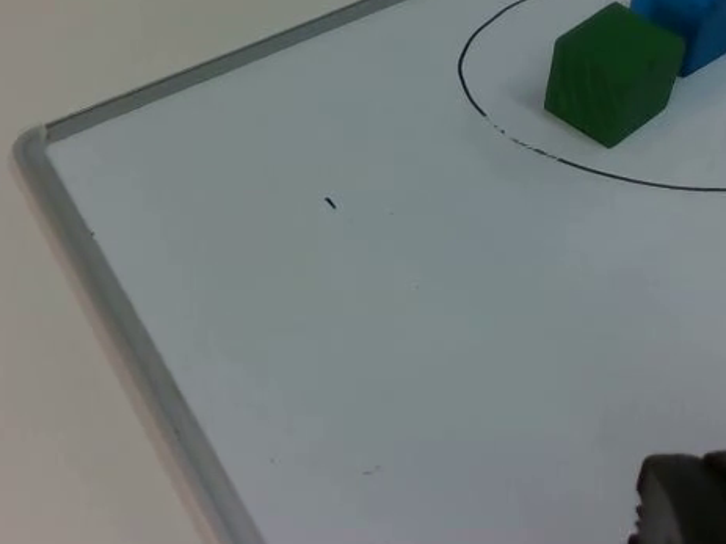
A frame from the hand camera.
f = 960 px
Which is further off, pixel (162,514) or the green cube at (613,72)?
The green cube at (613,72) is further away.

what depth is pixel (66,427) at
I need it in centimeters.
That's 44.1 cm.

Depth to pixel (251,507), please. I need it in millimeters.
It's roughly 413 mm from the lens.

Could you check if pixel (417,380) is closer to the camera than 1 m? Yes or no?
Yes.

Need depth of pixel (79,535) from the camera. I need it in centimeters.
About 40.7 cm from the camera.

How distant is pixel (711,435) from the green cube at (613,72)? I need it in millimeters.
About 196 mm apart.

